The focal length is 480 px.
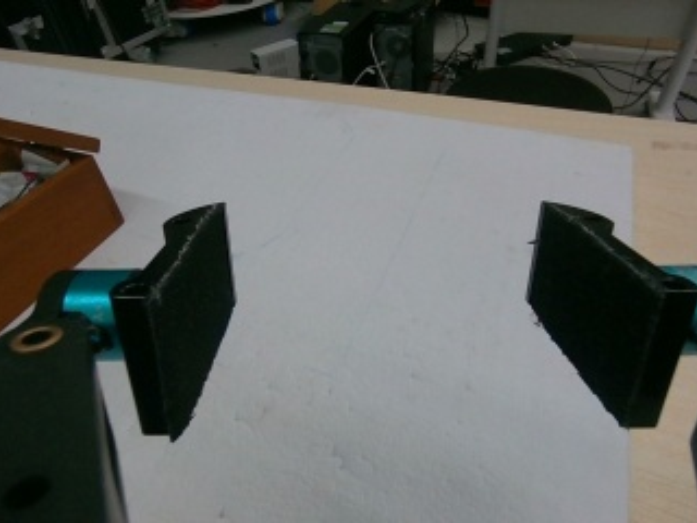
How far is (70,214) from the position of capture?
27.1 cm

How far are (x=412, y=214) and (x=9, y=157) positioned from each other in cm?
25.5

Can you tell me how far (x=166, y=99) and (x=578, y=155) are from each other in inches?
14.28

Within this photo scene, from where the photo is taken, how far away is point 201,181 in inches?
13.39

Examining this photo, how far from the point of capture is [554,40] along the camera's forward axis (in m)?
2.183

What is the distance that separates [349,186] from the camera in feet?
1.061

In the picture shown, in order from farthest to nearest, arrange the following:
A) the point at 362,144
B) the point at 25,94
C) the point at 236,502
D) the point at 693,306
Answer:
1. the point at 25,94
2. the point at 362,144
3. the point at 236,502
4. the point at 693,306

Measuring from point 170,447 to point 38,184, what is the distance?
0.177m

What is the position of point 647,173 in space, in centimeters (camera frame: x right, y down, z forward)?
(21.6, -6.4, 34.1)

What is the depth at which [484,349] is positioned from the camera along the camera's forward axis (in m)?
0.221

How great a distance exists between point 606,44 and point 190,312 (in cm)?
258.6

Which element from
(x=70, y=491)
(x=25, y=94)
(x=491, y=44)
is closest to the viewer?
(x=70, y=491)

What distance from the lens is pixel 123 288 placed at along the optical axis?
0.075 m

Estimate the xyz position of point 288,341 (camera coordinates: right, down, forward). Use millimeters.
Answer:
(-29, 39, 232)

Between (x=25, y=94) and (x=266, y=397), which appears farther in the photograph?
(x=25, y=94)

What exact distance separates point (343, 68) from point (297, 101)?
1.255 m

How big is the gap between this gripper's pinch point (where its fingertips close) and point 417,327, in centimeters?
12.6

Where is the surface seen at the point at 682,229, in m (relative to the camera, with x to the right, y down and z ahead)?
(0.207, -0.020, 0.293)

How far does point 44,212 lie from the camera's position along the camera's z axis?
0.838ft

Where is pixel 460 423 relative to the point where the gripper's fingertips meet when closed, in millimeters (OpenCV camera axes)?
(39, 61, 83)

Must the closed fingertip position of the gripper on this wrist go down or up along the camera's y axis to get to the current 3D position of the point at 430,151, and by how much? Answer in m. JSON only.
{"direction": "up", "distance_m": 0.087}

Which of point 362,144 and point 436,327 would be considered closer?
point 436,327

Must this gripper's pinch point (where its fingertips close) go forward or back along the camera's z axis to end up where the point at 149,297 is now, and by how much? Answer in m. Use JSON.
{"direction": "back", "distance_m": 0.040}

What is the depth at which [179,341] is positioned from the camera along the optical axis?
82 millimetres

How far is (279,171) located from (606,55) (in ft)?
7.405

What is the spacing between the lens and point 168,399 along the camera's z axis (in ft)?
0.254

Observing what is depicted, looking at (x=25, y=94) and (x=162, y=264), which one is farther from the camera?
(x=25, y=94)
